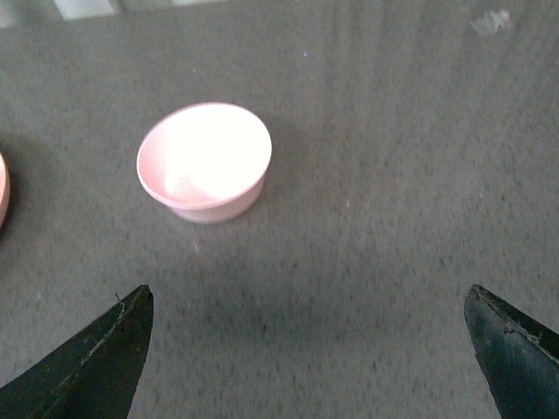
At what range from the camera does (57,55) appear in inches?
20.74

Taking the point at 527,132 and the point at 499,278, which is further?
the point at 527,132

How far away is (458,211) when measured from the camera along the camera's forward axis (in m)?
0.335

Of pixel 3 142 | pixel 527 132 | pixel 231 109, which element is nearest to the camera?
pixel 231 109

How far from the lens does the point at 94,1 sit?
57.1cm

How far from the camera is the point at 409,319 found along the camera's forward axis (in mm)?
284

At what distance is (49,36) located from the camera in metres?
0.559

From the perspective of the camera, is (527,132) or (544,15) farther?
(544,15)

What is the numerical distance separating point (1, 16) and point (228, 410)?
0.674 meters

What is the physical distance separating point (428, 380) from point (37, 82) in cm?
56.0

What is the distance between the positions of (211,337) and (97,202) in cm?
18.2

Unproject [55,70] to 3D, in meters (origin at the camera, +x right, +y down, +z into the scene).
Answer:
(-0.303, -0.188, 0.505)

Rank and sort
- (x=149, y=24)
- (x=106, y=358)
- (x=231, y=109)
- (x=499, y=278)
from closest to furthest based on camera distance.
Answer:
(x=106, y=358), (x=499, y=278), (x=231, y=109), (x=149, y=24)

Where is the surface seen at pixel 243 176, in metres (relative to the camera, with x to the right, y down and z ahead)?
(-0.035, -0.032, 0.374)

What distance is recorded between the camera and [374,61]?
47.0 cm

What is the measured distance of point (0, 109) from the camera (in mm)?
463

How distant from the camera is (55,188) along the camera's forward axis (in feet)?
1.247

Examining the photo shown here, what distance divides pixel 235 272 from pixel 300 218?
0.077 m

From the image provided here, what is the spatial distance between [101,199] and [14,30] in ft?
1.350

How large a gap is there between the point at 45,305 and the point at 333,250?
0.797ft

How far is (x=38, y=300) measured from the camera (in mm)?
311

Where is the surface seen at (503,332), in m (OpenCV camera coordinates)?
(0.050, 0.028, 0.084)

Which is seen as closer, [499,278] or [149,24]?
[499,278]
